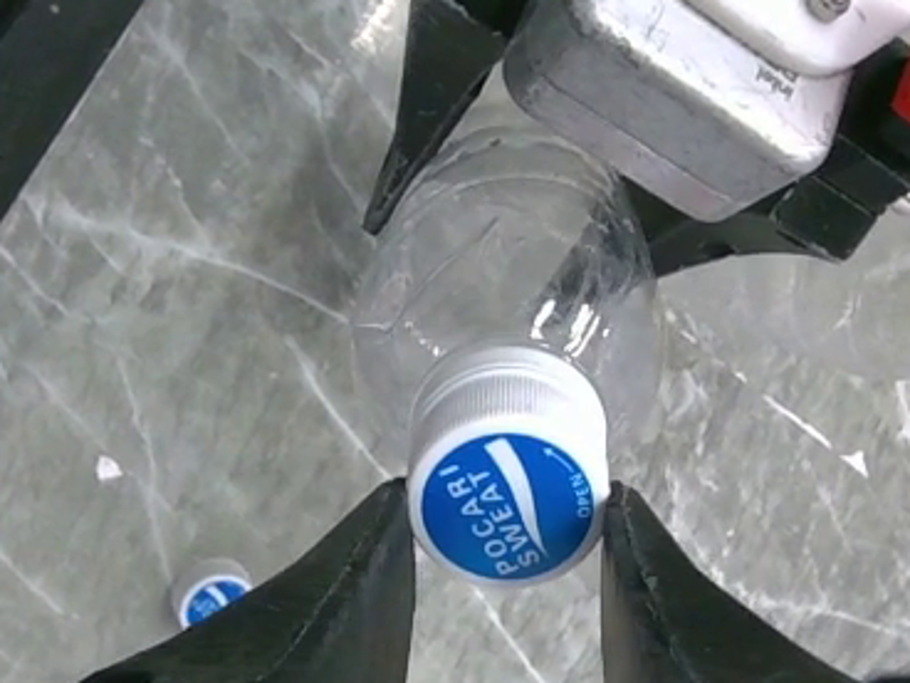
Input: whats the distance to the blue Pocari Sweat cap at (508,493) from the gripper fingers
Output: 14 millimetres
